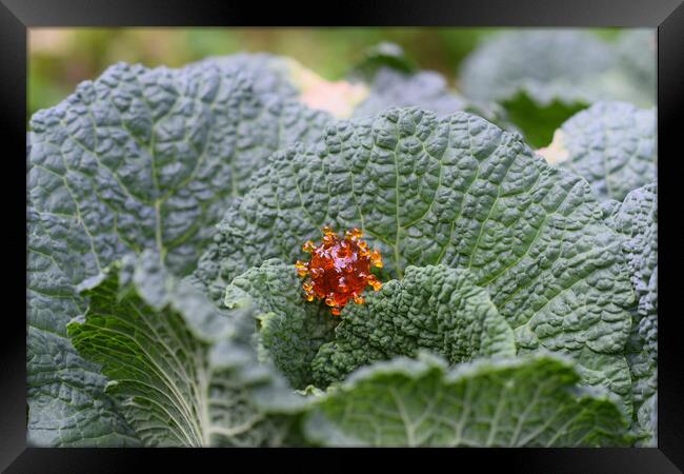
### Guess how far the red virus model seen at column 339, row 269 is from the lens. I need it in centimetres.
roughly 50cm

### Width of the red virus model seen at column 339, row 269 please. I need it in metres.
roughly 0.04m

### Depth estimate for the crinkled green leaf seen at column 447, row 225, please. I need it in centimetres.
roughly 50cm

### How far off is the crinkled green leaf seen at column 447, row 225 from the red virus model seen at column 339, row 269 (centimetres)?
roughly 5cm

